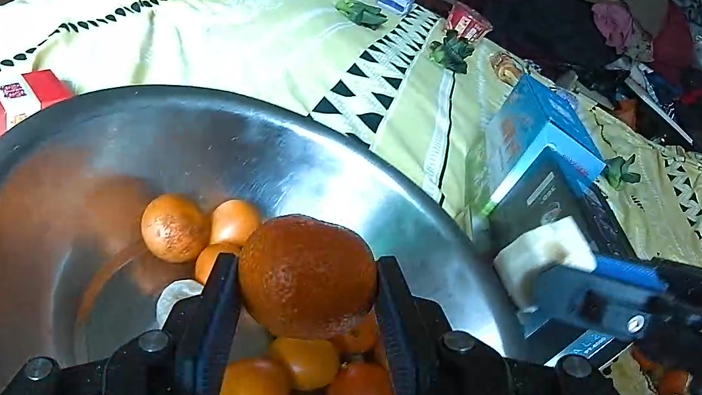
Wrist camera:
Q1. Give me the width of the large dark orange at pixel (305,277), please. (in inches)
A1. 1.5in

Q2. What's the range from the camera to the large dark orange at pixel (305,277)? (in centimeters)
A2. 10.2cm

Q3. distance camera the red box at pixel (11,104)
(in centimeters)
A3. 23.3cm

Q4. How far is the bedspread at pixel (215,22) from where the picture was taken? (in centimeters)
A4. 55.3cm

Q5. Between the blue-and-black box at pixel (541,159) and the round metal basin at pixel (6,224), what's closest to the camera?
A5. The round metal basin

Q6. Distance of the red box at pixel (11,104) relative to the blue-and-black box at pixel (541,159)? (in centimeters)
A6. 44.5cm

